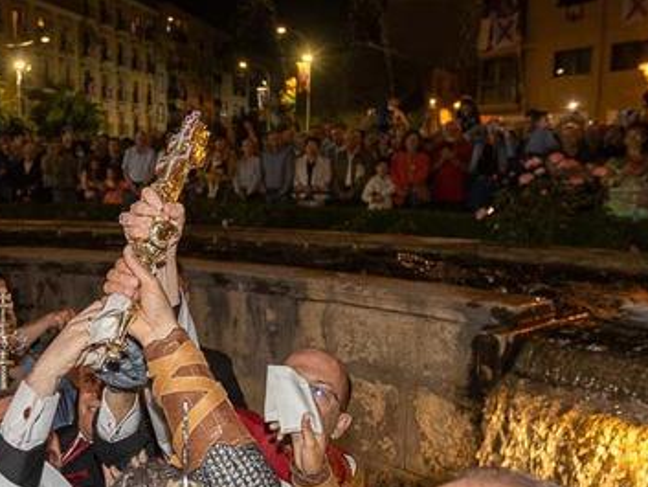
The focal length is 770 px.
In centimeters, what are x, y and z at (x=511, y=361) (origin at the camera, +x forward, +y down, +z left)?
(557, 78, -117)

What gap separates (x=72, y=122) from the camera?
52.2 m

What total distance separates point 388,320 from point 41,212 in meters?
7.83

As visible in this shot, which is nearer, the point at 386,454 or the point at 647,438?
the point at 647,438

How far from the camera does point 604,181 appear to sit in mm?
10483

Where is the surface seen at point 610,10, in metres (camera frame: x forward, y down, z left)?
(35.65, -9.60, -11.22)

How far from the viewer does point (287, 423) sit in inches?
101

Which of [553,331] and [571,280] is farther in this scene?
[571,280]

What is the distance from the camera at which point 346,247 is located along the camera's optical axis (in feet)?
31.6

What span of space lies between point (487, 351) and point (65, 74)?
56.8m

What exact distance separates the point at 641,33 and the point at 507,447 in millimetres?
32894

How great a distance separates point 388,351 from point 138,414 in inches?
146

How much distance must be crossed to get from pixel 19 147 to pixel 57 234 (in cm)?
587

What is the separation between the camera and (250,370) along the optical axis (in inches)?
300

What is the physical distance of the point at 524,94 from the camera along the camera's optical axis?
39.0 m

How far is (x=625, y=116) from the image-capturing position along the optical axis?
14.6 meters

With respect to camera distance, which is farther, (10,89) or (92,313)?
(10,89)

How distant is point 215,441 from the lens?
2126 mm

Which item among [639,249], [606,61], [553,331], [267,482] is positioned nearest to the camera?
[267,482]

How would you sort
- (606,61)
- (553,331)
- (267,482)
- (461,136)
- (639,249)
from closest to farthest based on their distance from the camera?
1. (267,482)
2. (553,331)
3. (639,249)
4. (461,136)
5. (606,61)

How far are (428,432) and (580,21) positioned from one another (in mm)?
33741

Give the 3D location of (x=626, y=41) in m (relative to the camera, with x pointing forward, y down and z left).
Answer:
(35.23, -8.17, -11.69)

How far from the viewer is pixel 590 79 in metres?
36.5
